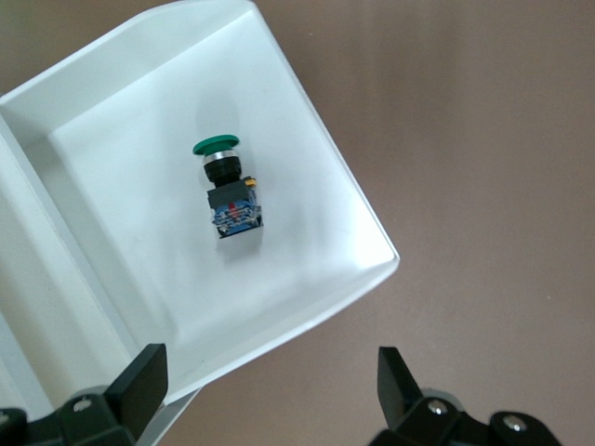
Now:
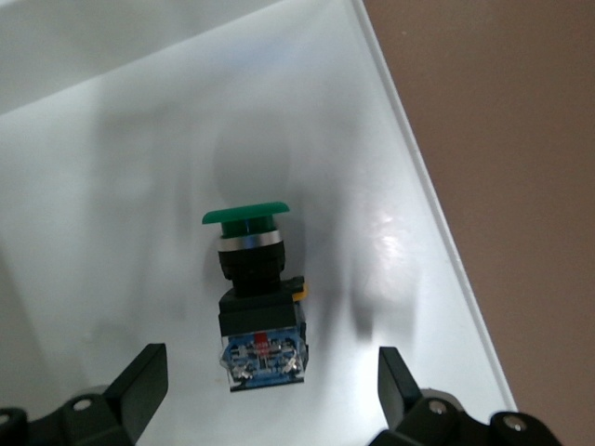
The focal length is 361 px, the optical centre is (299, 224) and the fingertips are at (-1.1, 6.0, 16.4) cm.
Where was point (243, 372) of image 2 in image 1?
[224, 226]
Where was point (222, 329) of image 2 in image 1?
[210, 205]
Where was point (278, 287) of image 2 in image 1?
[237, 178]
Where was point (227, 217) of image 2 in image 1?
[204, 143]
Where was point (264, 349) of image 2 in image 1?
[234, 212]
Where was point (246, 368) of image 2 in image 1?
[226, 224]
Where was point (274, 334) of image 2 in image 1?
[238, 203]
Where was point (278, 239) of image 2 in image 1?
[235, 154]
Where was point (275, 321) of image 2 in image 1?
[238, 195]
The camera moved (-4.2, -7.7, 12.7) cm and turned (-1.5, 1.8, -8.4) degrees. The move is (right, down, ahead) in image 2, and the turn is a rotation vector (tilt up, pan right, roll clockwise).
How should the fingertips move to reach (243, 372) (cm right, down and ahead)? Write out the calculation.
Match in image 1: (224, 226)
Lens distortion: small
Corrected for the turn = (224, 226) rotated by (1.5, -1.8, 8.4) degrees = (213, 205)
Shift in y = 205 - 372 = -167 px
Pixels from centre = 205 - 224 = -19 px
Depth = (focal length × move down - pixels from centre × move ahead) / shift = (361 × (-7.7) - (-19) × 12.7) / (-167) = (-2779.7 - (-241.3)) / (-167) = -2538.4 / (-167) = 15.2 cm
Right of the camera = (x - centre x) × depth / focal length = (243 - 299) × 15.2 / 361 = -2.4 cm
Down from the camera = (y - centre y) × depth / focal length = (372 - 224) × 15.2 / 361 = 6.2 cm
From the fingertips = (right, down, depth) - fingertips = (-2.4, 6.2, 15.2) - (-1.1, 6.0, 16.4) = (-1.3, 0.2, -1.2) cm
Would the fingertips close on that exact spot? yes
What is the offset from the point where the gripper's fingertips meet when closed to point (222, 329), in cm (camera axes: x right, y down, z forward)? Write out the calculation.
Match in image 1: (210, 205)
Lens distortion: small
Corrected for the turn = (210, 205) rotated by (1.5, -1.8, 8.4) degrees = (202, 182)
Shift in y = 182 - 329 = -147 px
Pixels from centre = 182 - 224 = -42 px
Depth = (focal length × move down - pixels from centre × move ahead) / shift = (361 × (-7.7) - (-42) × 12.7) / (-147) = (-2779.7 - (-533.4)) / (-147) = -2246.3 / (-147) = 15.3 cm
Right of the camera = (x - centre x) × depth / focal length = (222 - 299) × 15.3 / 361 = -3.3 cm
Down from the camera = (y - centre y) × depth / focal length = (329 - 224) × 15.3 / 361 = 4.5 cm
From the fingertips = (right, down, depth) - fingertips = (-3.3, 4.5, 15.3) - (-1.1, 6.0, 16.4) = (-2.2, -1.5, -1.1) cm
Would the fingertips close on that exact spot? maybe
